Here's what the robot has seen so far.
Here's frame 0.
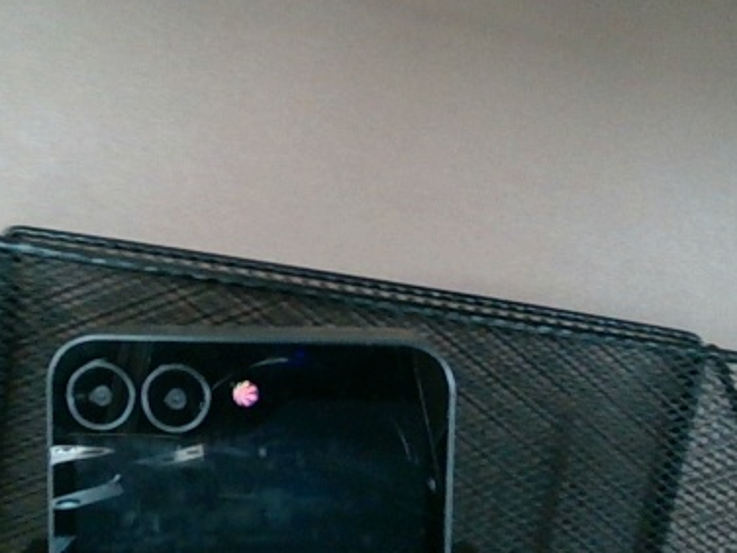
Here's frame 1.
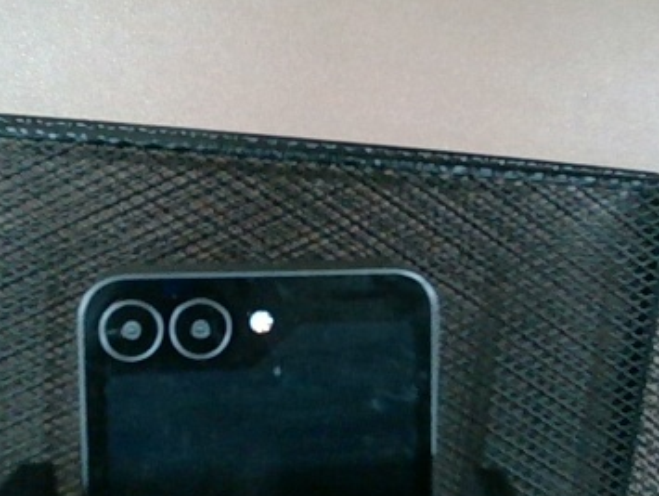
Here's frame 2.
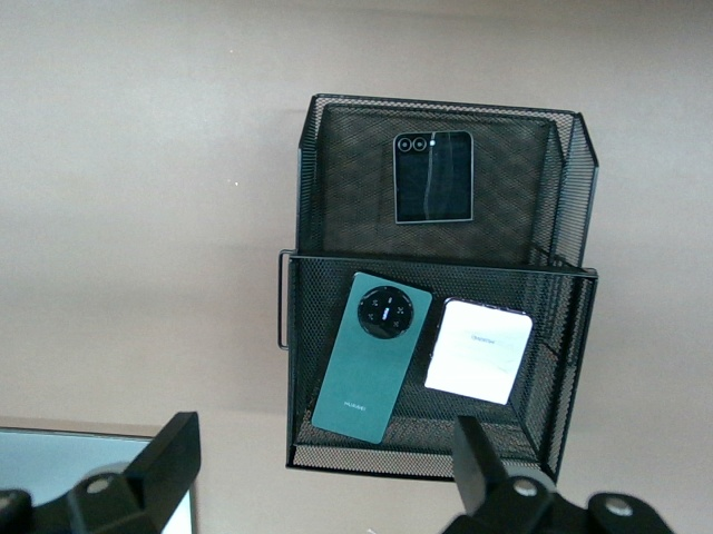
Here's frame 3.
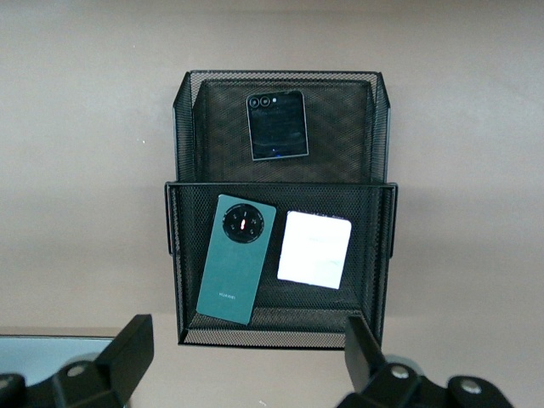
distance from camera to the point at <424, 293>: 53.2 cm.
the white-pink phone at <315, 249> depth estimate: 38.0 cm.
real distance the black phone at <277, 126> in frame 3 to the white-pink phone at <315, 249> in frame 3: 16.2 cm.
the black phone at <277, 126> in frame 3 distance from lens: 41.9 cm.
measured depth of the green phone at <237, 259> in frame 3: 39.1 cm.
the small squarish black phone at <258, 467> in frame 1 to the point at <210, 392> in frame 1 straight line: 1.9 cm.
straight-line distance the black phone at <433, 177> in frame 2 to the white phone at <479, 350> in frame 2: 20.1 cm.
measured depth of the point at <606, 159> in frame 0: 27.2 cm.
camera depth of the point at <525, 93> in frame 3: 47.1 cm.
